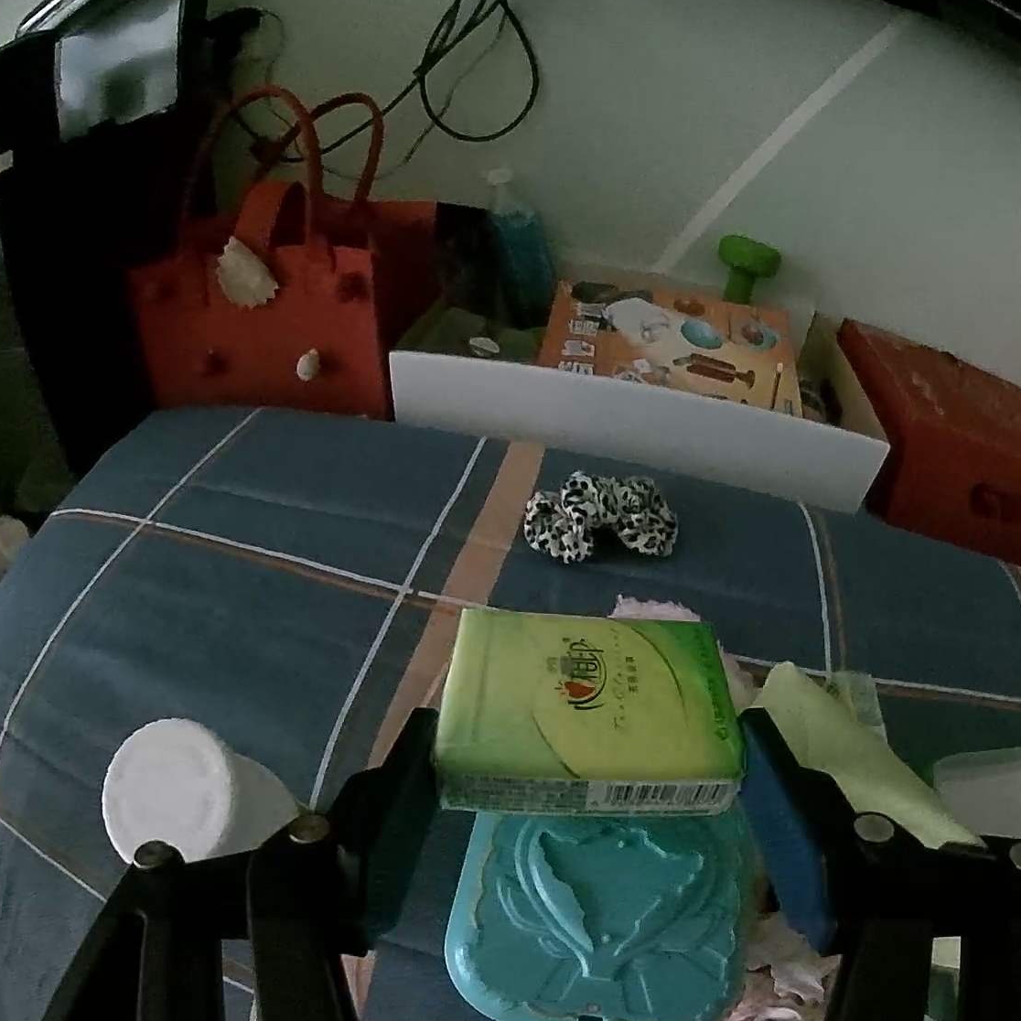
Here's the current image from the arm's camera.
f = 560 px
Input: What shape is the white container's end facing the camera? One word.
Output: Round
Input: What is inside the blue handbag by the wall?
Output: The handbag by the wall is red, not blue, and its contents can't be seen.
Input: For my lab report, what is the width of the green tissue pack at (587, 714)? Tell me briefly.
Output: Roughly 2.4 in.
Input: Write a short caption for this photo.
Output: A gripper holds a green tissue pack above a dark checked cloth with assorted household items.
